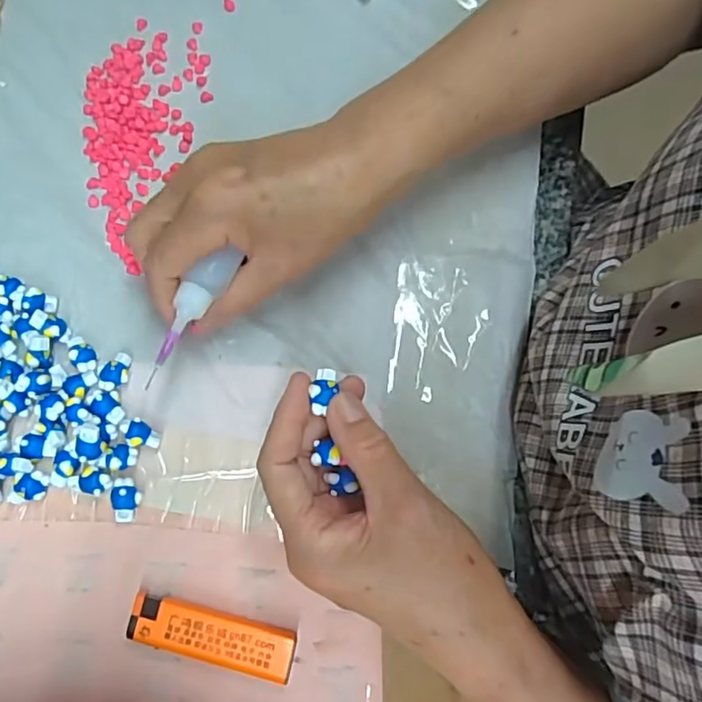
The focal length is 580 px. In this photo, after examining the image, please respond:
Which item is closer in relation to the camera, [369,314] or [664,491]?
[664,491]

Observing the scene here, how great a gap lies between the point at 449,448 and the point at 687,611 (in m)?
0.133

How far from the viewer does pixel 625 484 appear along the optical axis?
0.709ft

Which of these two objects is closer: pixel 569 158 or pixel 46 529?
pixel 46 529

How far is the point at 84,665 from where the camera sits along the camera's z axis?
262 millimetres

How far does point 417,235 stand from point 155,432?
0.605 feet

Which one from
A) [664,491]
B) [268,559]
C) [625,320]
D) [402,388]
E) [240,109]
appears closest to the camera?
[664,491]

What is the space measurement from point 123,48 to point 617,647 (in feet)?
1.305

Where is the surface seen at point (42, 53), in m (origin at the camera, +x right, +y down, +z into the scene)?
(-0.194, -0.186, 0.348)

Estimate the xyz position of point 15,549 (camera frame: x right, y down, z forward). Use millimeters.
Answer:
(-174, 103, 273)

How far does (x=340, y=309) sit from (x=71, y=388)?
0.499 feet

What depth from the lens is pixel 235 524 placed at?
0.945ft

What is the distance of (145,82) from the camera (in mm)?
350

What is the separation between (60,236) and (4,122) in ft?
0.293

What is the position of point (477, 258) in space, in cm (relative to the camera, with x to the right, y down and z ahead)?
(6.8, -5.1, 34.3)

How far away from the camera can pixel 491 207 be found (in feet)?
1.176

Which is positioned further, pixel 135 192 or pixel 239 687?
pixel 135 192

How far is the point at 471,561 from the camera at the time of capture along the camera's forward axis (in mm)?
226

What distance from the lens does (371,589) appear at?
0.222m

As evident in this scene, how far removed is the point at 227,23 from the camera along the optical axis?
1.204 feet

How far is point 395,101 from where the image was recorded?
28.3 centimetres

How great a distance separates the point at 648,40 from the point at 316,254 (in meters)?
0.201

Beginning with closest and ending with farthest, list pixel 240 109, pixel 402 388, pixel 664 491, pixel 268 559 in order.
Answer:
pixel 664 491 < pixel 268 559 < pixel 402 388 < pixel 240 109
